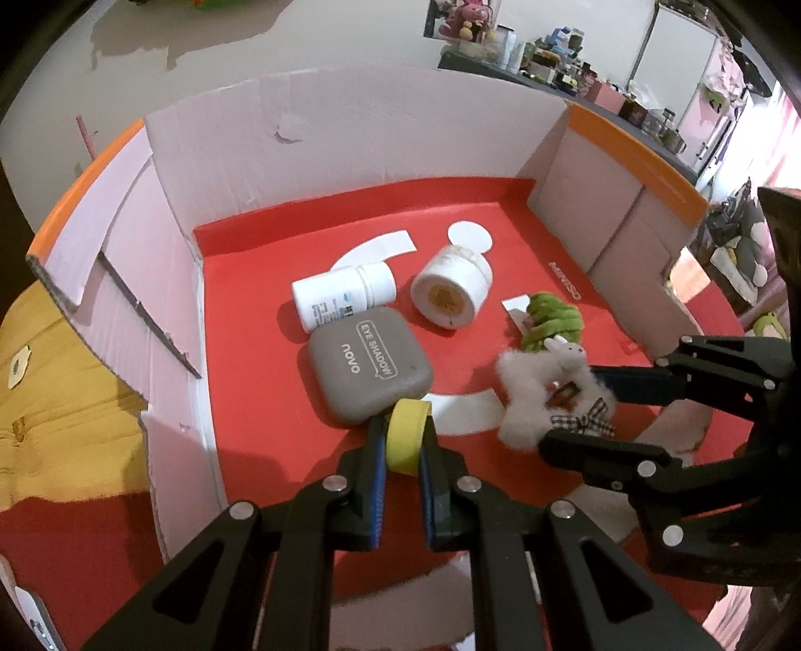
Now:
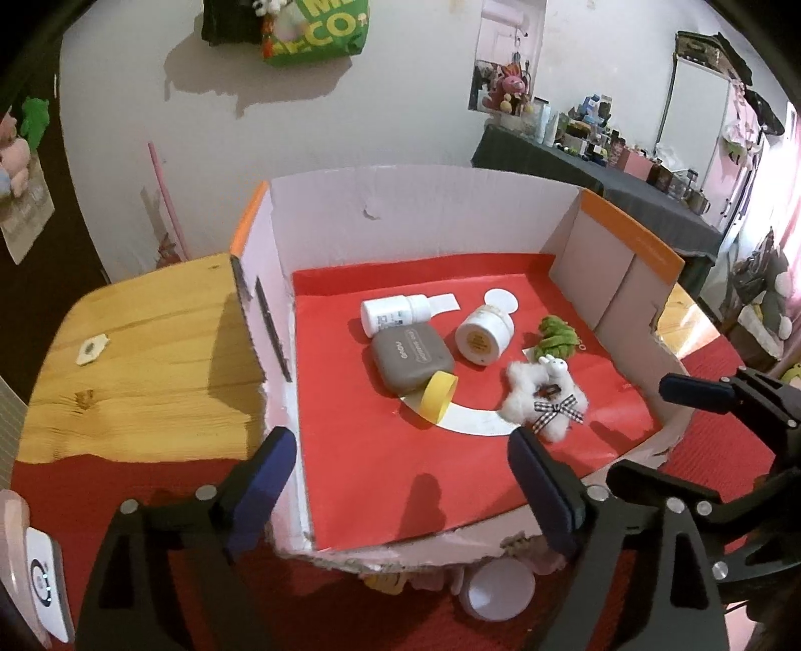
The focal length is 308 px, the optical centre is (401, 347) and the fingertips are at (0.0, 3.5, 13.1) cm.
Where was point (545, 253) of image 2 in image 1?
[523, 177]
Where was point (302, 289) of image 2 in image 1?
[207, 248]
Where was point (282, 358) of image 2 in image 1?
[178, 354]
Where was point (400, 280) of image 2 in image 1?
[336, 219]
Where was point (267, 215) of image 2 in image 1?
[143, 163]
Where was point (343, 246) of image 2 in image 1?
[255, 183]
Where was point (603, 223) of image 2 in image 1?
[599, 145]
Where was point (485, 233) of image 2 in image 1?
[445, 153]
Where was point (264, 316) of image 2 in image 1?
[135, 310]
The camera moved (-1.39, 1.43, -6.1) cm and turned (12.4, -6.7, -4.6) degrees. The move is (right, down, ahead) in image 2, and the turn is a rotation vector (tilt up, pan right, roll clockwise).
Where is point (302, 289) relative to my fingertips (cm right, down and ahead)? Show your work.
Match in image 1: (207, 248)
Lens distortion: too large to triangulate
Depth ≈ 24.4 cm
Right of the camera ≈ -8.3 cm
Down from the camera ≈ -4.8 cm
From the fingertips = (right, down, depth) − fingertips = (-8.3, -4.8, 24.4) − (0.0, 3.5, 13.1) = (-8.3, -8.3, 11.3) cm
Between the fingers? no
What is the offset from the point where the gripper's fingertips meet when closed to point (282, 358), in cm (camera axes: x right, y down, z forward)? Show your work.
Match in image 1: (178, 354)
Lens distortion: too large to triangulate
Depth ≈ 18.7 cm
Right of the camera ≈ -7.7 cm
Down from the camera ≈ 0.7 cm
From the fingertips = (right, down, depth) − fingertips = (-7.7, 0.7, 18.7) − (0.0, 3.5, 13.1) = (-7.7, -2.8, 5.6) cm
Between the fingers? no
